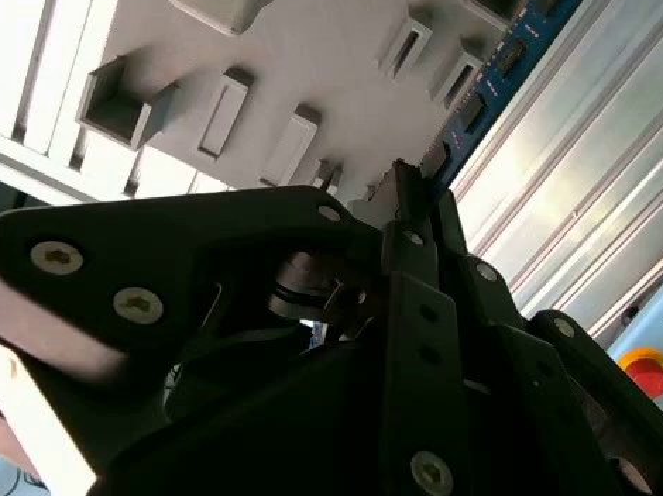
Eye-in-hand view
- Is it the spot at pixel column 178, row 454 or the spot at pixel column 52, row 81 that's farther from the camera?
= spot at pixel column 52, row 81
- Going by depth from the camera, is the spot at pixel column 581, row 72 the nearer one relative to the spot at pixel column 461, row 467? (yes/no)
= no
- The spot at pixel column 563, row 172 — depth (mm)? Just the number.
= 359
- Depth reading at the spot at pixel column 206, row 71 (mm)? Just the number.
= 346
